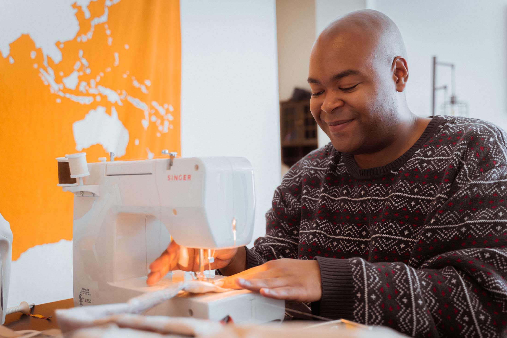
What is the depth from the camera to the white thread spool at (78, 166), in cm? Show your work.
Opposite edges: (75, 153), (79, 177)
True size parallel to the image plane ≈ 6.1 cm
Apparent size = √((79 − 75)² + (177 − 153)²) = 24 px
Focal length ≈ 450 px
Depth = focal length × true size / apparent size = 450 × 6.1 / 24 = 114.4 cm
